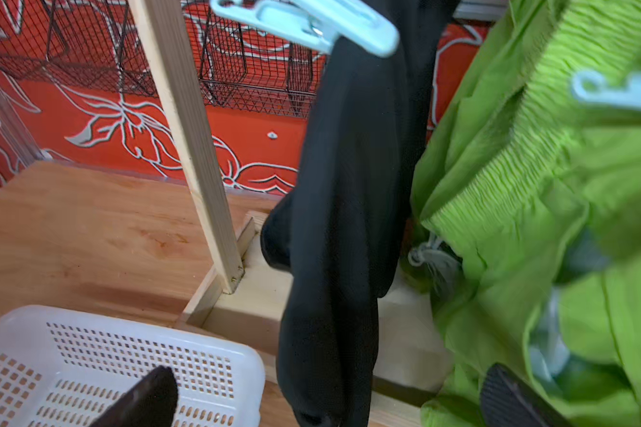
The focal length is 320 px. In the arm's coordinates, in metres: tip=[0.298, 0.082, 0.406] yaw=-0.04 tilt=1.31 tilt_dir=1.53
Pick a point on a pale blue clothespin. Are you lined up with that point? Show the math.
Pale blue clothespin: at (327, 15)
Spot straight below the gripper: below the picture
Error right in the picture ≈ -0.002 m
Error up in the picture ≈ 0.094 m
Picture right, in the arm's axes = (cos(yaw), sin(yaw)) = (cos(-0.04), sin(-0.04)) = (0.999, -0.040)
Picture up, in the arm's axes = (-sin(yaw), cos(yaw)) = (0.040, 0.999)
Move = error right × picture right + error up × picture up = -0.002 × (0.999, -0.040) + 0.094 × (0.040, 0.999) = (0.002, 0.094) m
Target = tip + move = (0.298, 0.082) + (0.002, 0.094) = (0.300, 0.176) m
Length of the move = √(0.002² + 0.094²) = 0.094 m
Lined up (within 0.02 m)? 0.094 ≥ 0.02, so no
